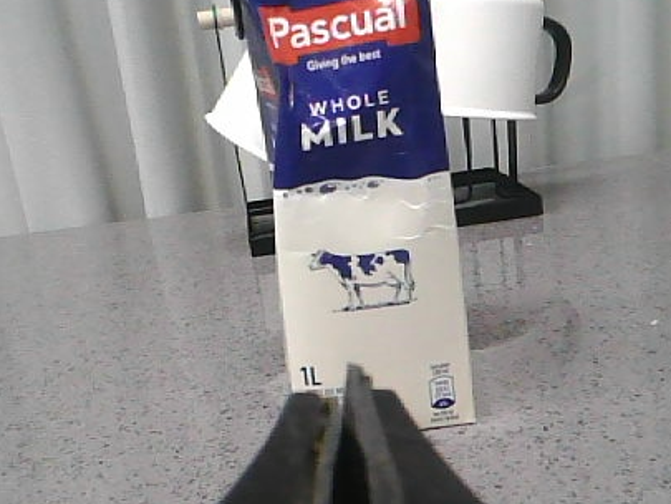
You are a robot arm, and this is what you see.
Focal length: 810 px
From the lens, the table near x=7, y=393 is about 0.43 m away.
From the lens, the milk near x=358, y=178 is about 0.30 m away.
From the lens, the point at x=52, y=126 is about 0.76 m away.
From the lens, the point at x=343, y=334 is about 0.32 m away.
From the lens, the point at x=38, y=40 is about 0.73 m away.
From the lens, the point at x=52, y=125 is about 0.76 m away.
